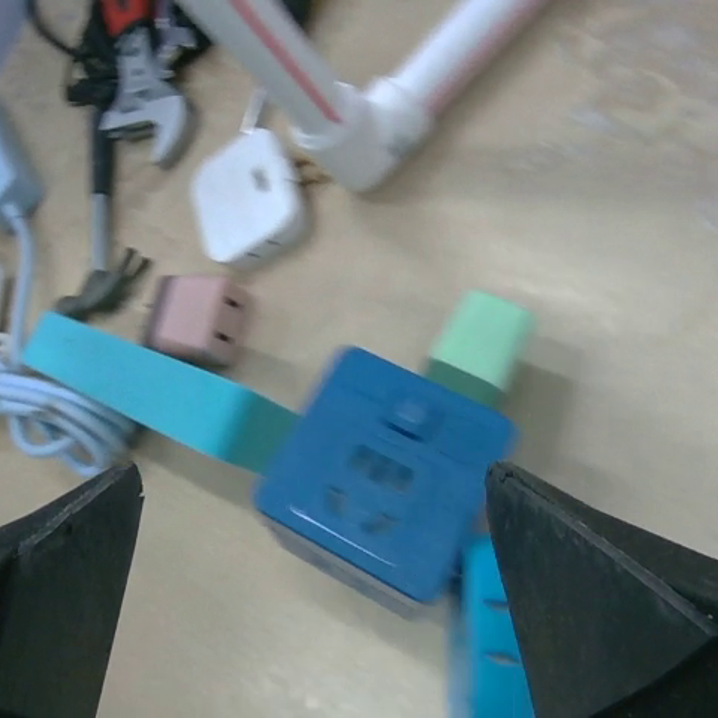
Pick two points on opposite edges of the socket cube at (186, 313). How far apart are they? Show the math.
Real size ~ 4.8 cm
Edges: (154, 305), (245, 330)
Size in pixels = sqrt((245 - 154)**2 + (330 - 305)**2) = 94 px
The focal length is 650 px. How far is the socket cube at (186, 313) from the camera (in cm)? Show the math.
Depth = focal length * real size / size in pixels = 650 * 4.8 / 94 = 33.2 cm
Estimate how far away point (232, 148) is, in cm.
34.3
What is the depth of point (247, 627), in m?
0.274
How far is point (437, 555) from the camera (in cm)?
17.3
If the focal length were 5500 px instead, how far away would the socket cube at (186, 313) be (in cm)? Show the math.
Depth = focal length * real size / size in pixels = 5500 * 4.8 / 94 = 280.9 cm
